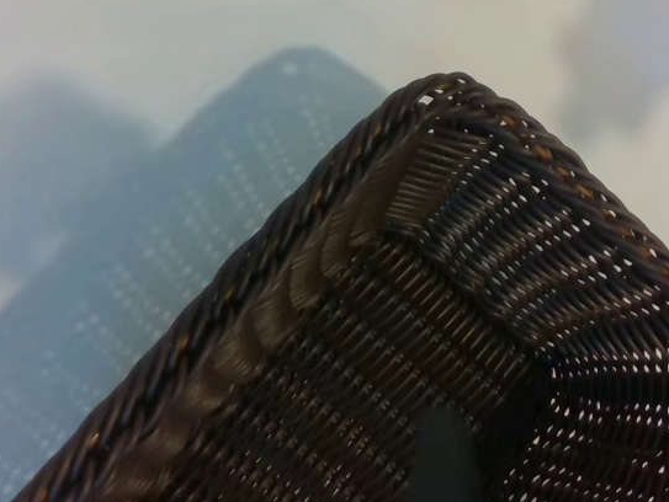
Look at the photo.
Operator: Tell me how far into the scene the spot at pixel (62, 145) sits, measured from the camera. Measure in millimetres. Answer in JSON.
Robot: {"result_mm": 324}
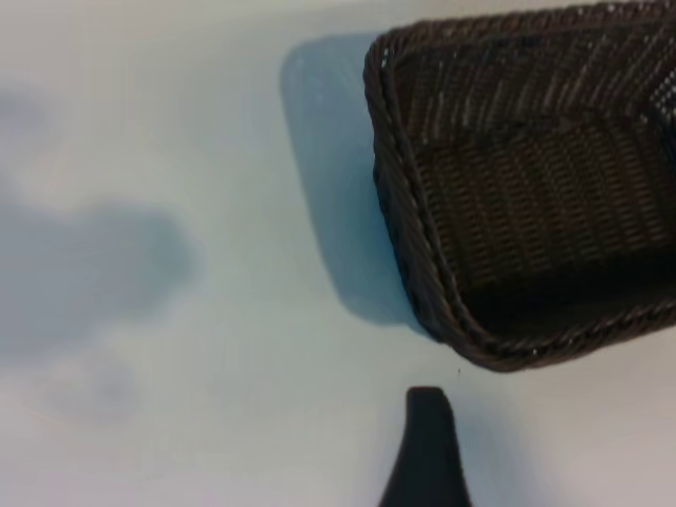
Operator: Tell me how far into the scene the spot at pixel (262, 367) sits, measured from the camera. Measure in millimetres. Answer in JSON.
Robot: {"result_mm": 371}
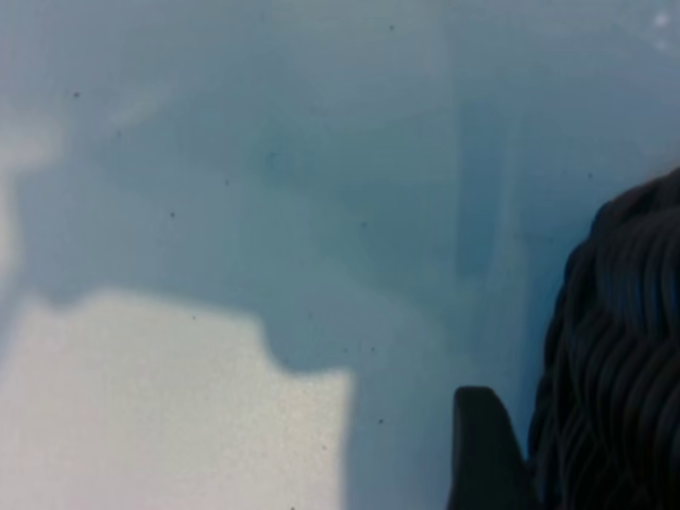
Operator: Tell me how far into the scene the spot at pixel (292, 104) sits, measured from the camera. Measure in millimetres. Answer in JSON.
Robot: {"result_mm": 142}
